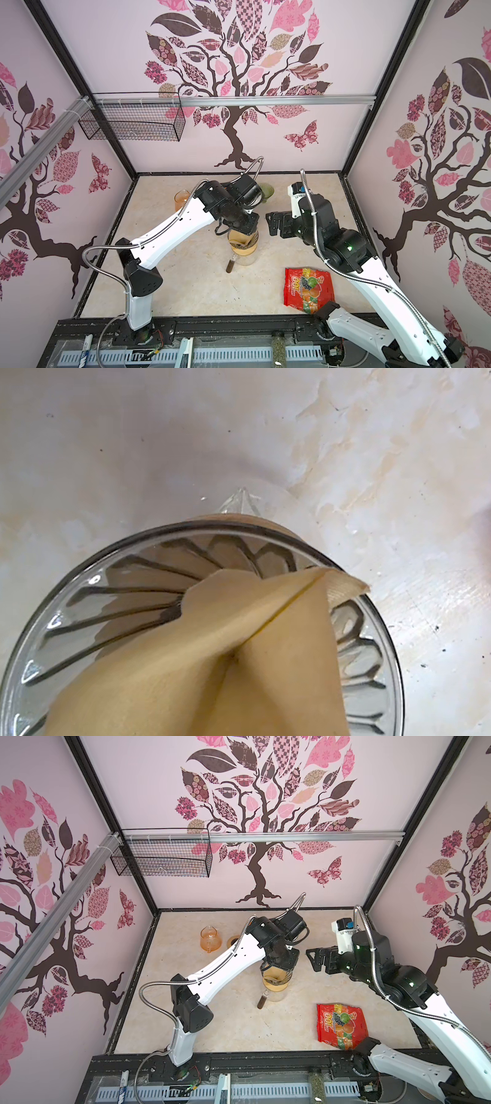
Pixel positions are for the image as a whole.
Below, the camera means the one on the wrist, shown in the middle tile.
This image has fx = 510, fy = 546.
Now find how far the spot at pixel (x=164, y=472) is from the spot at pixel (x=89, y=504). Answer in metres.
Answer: 0.046
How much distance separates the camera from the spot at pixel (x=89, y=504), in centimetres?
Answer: 31.7
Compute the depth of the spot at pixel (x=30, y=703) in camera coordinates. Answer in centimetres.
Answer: 15.0
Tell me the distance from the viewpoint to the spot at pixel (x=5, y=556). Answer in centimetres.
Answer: 32.2
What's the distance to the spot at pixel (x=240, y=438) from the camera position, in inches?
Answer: 12.2
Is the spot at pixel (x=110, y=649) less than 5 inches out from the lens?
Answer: no
